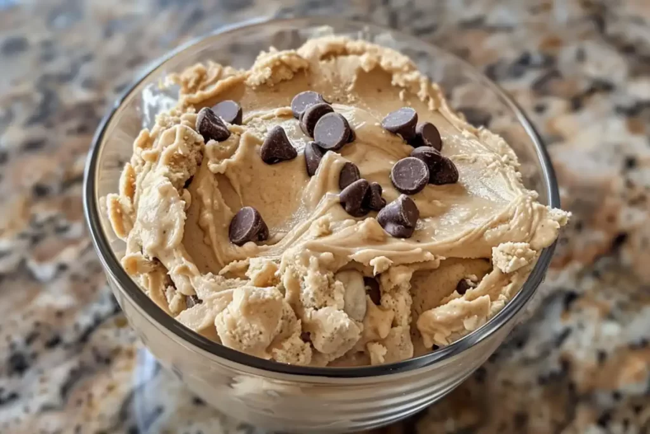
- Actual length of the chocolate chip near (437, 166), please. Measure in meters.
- About 0.013 m
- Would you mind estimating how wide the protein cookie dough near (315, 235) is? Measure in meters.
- About 0.105 m
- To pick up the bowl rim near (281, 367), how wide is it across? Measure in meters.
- About 0.108 m
